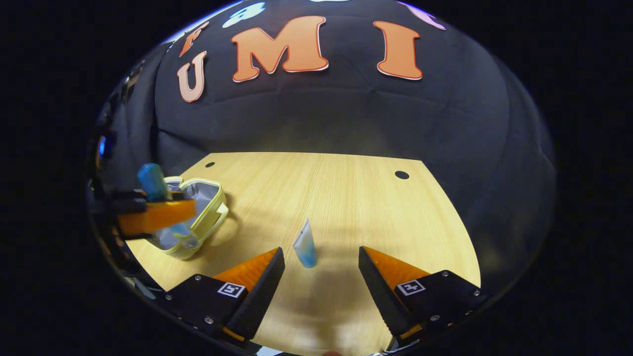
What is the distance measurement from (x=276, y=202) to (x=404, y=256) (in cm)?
34.6

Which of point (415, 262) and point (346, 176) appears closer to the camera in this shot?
point (415, 262)

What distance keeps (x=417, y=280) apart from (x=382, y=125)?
1.804 feet

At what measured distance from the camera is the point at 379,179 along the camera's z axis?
47.6 centimetres

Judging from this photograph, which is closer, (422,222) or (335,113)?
(422,222)

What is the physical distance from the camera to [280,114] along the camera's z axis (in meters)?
0.526

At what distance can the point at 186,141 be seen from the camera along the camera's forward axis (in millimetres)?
661

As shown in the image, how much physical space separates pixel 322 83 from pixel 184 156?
0.865 m

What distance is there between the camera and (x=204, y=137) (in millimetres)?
637

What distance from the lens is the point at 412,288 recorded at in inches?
2.43

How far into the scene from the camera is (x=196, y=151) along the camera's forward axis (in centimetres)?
71.0

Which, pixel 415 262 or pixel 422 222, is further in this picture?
pixel 422 222

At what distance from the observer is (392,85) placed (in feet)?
1.232

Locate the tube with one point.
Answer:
[305,245]

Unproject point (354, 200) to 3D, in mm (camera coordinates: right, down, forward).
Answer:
(97, 51, 407)

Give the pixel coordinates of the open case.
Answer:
(200, 212)

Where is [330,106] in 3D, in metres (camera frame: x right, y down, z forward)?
(0.043, -0.293, 0.477)

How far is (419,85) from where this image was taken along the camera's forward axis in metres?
0.343

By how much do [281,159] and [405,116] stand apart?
0.510m
